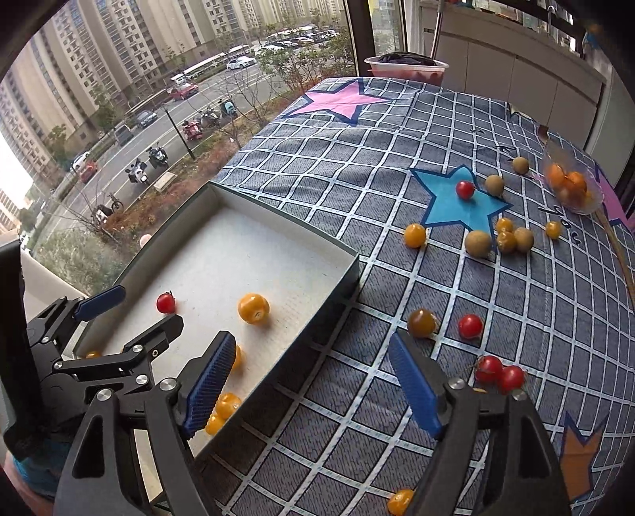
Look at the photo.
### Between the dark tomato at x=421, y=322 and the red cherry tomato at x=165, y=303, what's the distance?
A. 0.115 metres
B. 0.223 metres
B

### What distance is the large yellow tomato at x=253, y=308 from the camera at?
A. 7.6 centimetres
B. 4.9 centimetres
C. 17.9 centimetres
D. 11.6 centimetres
C

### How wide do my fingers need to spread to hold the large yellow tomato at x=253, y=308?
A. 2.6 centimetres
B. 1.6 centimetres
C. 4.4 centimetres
A

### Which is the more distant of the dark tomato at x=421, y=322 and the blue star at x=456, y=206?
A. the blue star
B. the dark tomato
A

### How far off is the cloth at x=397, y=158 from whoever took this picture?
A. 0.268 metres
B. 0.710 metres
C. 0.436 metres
A

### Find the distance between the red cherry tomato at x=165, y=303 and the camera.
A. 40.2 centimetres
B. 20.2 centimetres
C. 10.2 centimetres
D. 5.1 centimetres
B

